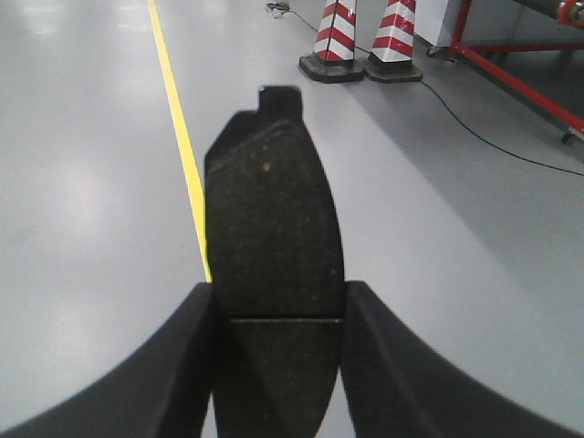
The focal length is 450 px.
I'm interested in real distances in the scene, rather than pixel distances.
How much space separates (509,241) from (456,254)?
244 millimetres

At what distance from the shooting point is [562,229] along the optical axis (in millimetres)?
1782

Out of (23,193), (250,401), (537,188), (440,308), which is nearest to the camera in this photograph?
(250,401)

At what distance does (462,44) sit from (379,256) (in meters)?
2.142

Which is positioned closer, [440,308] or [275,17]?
[440,308]

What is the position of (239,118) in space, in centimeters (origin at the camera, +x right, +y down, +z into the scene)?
(-1.1, -2.3, 12.6)

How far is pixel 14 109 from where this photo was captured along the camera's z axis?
2.217 metres

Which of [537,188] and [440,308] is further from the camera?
[537,188]

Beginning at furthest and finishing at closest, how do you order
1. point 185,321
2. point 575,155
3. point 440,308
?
1. point 575,155
2. point 440,308
3. point 185,321

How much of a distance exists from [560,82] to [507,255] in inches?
75.28

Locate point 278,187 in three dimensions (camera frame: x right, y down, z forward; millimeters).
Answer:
(0, -3, 121)

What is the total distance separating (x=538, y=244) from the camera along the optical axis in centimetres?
170.6

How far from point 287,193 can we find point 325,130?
7.209 feet

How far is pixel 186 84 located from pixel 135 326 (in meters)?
1.650

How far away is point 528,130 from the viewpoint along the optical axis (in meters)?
2.430

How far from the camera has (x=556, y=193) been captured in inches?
77.68

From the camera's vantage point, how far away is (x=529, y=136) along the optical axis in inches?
93.46

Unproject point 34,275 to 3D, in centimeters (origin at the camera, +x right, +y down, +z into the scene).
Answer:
(-76.6, 23.4, 141.7)

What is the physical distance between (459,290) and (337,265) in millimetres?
1509

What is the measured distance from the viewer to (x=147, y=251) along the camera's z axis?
1.527 metres

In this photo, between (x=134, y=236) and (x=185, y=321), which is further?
(x=134, y=236)

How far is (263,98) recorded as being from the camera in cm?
12.6

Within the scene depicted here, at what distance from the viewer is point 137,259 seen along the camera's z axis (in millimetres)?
1494
